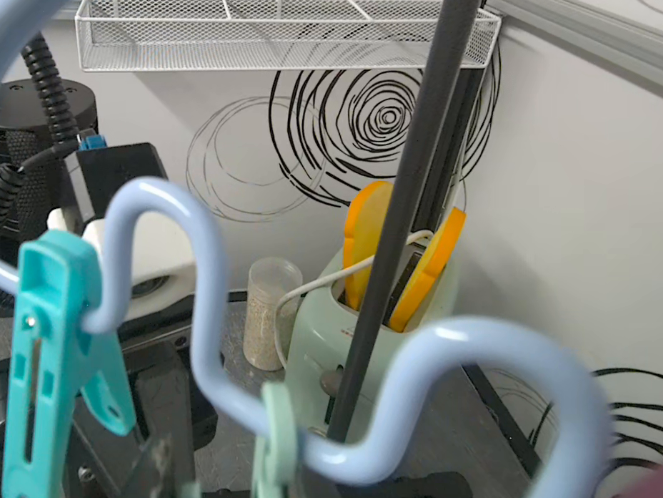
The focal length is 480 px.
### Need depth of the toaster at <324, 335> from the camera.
About 475 mm.

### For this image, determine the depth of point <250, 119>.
About 626 mm.

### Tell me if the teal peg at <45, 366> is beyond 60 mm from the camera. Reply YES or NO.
YES.

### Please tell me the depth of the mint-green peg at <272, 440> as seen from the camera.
About 86 mm.

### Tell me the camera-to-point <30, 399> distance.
About 86 mm.

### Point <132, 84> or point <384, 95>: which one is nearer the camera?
Point <132, 84>.

